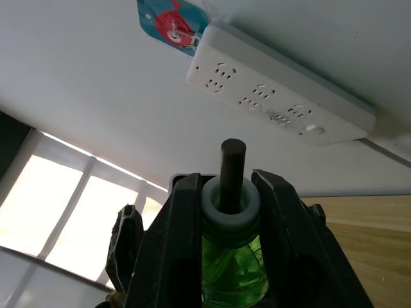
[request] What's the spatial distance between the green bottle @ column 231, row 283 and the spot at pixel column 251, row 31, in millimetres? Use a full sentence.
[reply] Taking depth into account, the green bottle @ column 231, row 283 and the spot at pixel column 251, row 31 are 209mm apart.
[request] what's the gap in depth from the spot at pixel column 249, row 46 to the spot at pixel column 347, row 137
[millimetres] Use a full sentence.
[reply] Relative to the spot at pixel column 249, row 46, the spot at pixel column 347, row 137 is further back by 46mm.
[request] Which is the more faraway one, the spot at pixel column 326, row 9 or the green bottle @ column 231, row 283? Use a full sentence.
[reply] Looking at the spot at pixel column 326, row 9 and the green bottle @ column 231, row 283, the one further back is the spot at pixel column 326, row 9.
